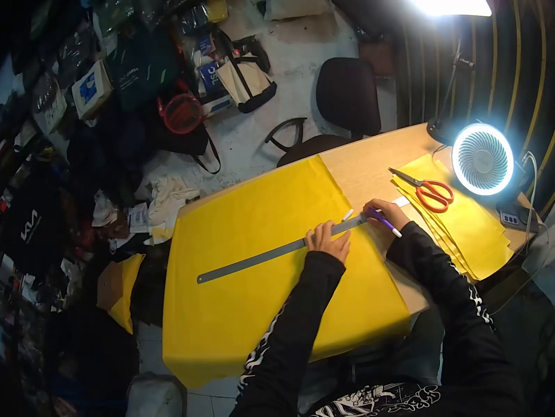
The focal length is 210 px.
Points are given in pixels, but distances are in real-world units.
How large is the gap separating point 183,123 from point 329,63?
86.9cm

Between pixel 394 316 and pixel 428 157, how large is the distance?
0.490 metres

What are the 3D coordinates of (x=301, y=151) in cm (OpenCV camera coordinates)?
(15.1, -36.3, 132.6)

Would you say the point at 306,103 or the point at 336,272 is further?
the point at 306,103

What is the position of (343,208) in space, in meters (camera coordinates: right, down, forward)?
(0.172, 0.000, 0.540)

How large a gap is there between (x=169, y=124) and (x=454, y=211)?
1262 millimetres

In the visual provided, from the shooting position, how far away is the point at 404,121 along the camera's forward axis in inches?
47.11

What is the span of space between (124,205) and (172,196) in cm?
49.1

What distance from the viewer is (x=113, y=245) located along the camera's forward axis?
139.5 centimetres

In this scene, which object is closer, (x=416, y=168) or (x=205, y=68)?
(x=416, y=168)

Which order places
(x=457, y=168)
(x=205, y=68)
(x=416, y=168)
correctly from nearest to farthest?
(x=457, y=168) < (x=416, y=168) < (x=205, y=68)

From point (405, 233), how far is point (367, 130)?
886mm

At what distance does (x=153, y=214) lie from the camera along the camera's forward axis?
1407mm

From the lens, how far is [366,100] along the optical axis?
91.9cm

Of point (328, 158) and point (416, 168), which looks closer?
point (416, 168)

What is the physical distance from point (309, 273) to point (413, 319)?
52.3 centimetres

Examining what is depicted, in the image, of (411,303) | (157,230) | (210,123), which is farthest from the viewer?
(157,230)

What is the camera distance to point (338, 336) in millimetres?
346

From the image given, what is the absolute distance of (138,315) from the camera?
4.617 feet

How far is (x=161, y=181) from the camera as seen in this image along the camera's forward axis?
1378mm

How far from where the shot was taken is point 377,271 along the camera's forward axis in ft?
1.322

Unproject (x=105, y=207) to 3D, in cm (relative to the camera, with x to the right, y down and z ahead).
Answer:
(-141.6, -2.1, 132.2)

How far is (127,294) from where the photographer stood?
1.066 meters
